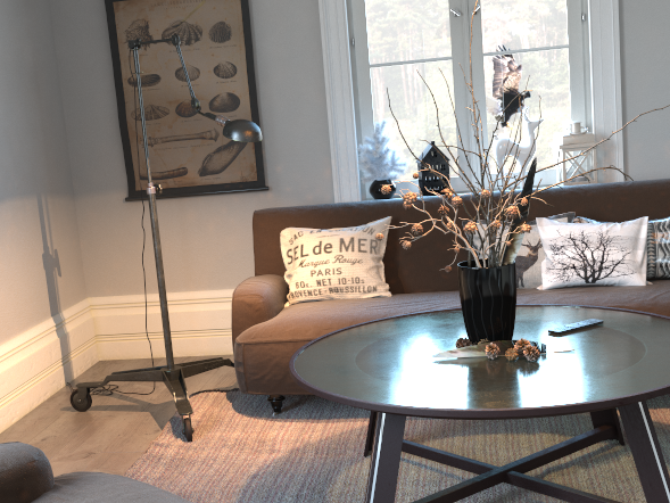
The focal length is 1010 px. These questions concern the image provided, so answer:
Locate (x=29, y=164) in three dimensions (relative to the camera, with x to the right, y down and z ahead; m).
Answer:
(-1.51, -0.43, 4.91)

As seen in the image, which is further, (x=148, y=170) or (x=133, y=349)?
(x=133, y=349)

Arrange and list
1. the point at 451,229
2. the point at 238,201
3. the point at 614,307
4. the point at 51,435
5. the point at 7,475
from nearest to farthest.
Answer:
the point at 7,475, the point at 451,229, the point at 614,307, the point at 51,435, the point at 238,201

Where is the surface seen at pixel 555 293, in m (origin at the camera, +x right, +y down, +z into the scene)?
(0.90, 0.17, 4.19)

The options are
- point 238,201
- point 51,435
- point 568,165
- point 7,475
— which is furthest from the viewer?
point 238,201

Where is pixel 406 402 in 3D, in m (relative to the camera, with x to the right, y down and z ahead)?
(0.19, 0.40, 2.69)

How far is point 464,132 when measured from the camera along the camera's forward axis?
205 inches

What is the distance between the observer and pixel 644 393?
103 inches

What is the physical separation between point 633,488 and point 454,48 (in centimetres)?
264

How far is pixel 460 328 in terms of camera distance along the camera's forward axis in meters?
3.50

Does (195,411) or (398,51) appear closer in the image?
(195,411)

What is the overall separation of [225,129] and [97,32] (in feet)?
6.16

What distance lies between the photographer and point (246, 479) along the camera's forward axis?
3.47m

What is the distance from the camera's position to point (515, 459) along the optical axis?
11.6 feet

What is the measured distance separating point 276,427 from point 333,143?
173cm

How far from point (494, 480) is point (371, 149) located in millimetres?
2325

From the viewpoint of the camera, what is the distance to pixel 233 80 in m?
5.22

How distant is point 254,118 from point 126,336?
1.39 metres

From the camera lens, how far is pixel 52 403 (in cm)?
474

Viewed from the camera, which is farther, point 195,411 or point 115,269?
point 115,269

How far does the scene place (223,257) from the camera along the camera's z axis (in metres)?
5.42

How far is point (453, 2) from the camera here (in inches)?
201

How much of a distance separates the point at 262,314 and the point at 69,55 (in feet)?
6.70
